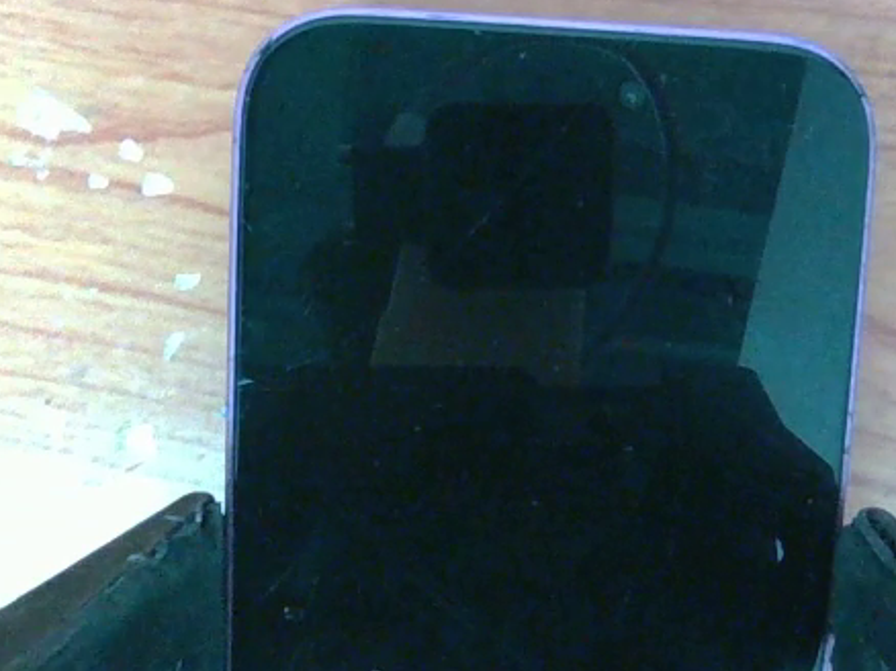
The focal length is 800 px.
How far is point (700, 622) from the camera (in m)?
0.090
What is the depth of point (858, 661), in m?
0.088
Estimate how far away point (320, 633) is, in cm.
8.9
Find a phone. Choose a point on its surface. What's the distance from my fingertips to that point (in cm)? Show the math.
Where the fingertips would meet: at (535, 534), depth ≈ 9.6 cm
Phone: at (549, 256), depth ≈ 8.8 cm
Forward = object depth − fingertip depth = 8.8 − 9.6 = -0.8 cm
Right of the fingertips ≈ 0.1 cm
Down from the fingertips ≈ -3.3 cm
Distance = √(forward² + right² + down²) = √((-0.8)² + 0.1² + (-3.3)²) = 3.4 cm
